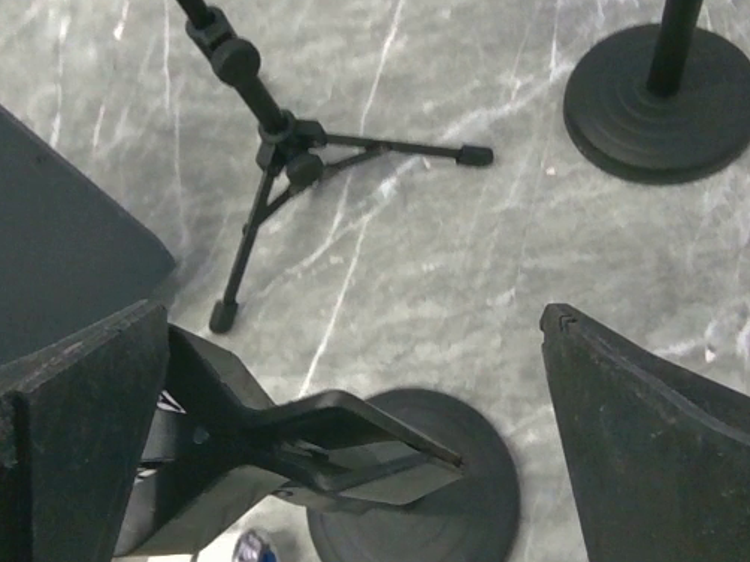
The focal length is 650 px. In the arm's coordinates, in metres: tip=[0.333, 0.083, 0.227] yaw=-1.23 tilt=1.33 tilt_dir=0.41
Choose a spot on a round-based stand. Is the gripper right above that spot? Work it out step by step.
Round-based stand: pixel (656, 139)
Spot straight below the gripper: (468, 441)
Gap right in the image ≈ 0.118 m
Gap up in the image ≈ 0.161 m
Image right, in the arm's axes = (cos(yaw), sin(yaw)) = (cos(-1.23), sin(-1.23)) = (0.334, -0.942)
Image up, in the arm's axes = (-sin(yaw), cos(yaw)) = (0.942, 0.334)
Move = gap right * image right + gap up * image up = 0.118 * (0.334, -0.942) + 0.161 * (0.942, 0.334) = (0.191, -0.057) m
New position = tip + move = (0.333, 0.083) + (0.191, -0.057) = (0.524, 0.026) m
Distance to move = sqrt(0.191^2 + (-0.057)^2) = 0.199 m
Lined up (within 0.02 m)? 0.199 >= 0.02, so no
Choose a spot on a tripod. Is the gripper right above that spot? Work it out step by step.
Tripod: pixel (292, 136)
Spot straight below the gripper: (468, 441)
Gap right in the image ≈ -0.082 m
Gap up in the image ≈ 0.160 m
Image right, in the arm's axes = (cos(yaw), sin(yaw)) = (cos(-1.23), sin(-1.23)) = (0.334, -0.942)
Image up, in the arm's axes = (-sin(yaw), cos(yaw)) = (0.942, 0.334)
Move = gap right * image right + gap up * image up = -0.082 * (0.334, -0.942) + 0.160 * (0.942, 0.334) = (0.123, 0.131) m
New position = tip + move = (0.333, 0.083) + (0.123, 0.131) = (0.456, 0.214) m
Distance to move = sqrt(0.123^2 + 0.131^2) = 0.180 m
Lined up (within 0.02 m)? 0.180 >= 0.02, so no
